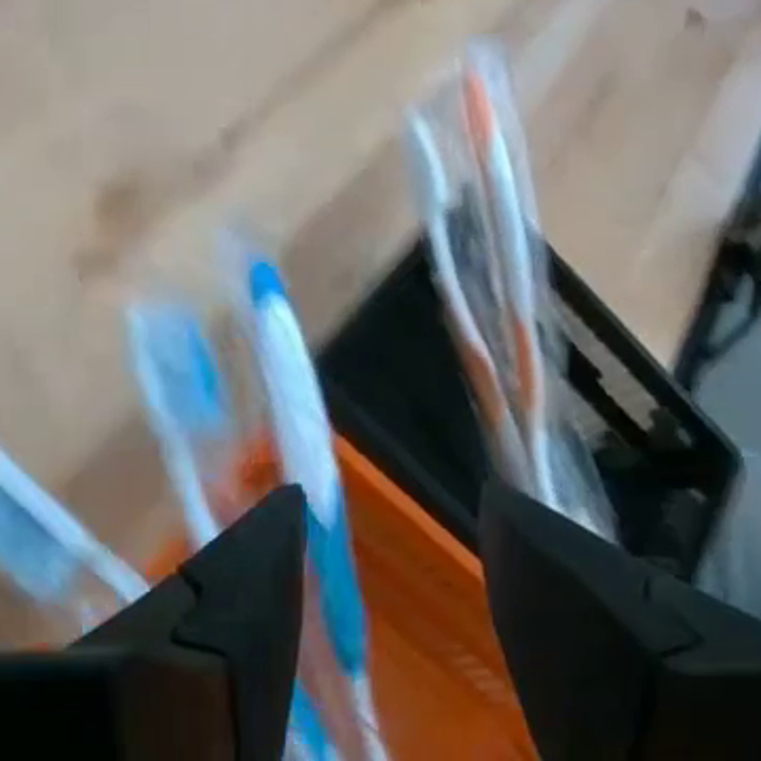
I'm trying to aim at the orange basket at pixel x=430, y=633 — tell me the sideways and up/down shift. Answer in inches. Right: 1.0 inches, down: 3.8 inches.
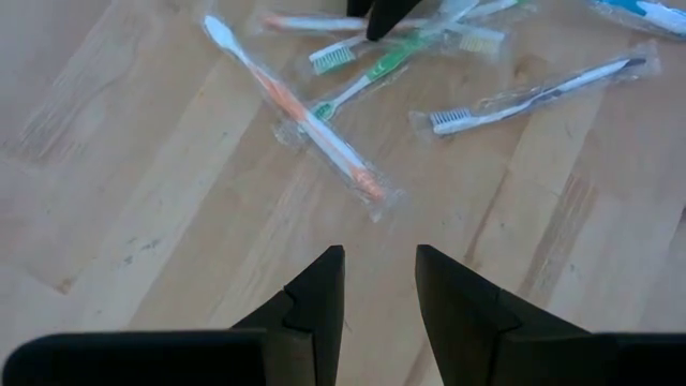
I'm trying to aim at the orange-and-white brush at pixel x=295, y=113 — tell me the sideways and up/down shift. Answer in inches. Left: 1.9 inches, up: 1.0 inches.
